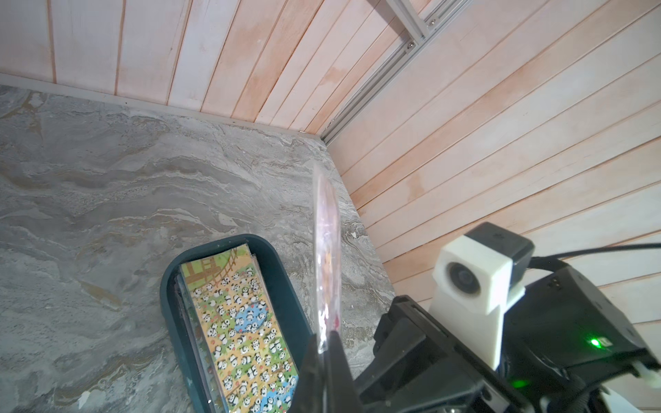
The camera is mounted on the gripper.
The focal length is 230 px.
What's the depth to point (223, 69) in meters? 0.448 meters
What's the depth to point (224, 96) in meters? 0.497 meters
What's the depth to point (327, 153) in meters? 0.740 meters
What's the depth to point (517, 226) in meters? 0.531 meters
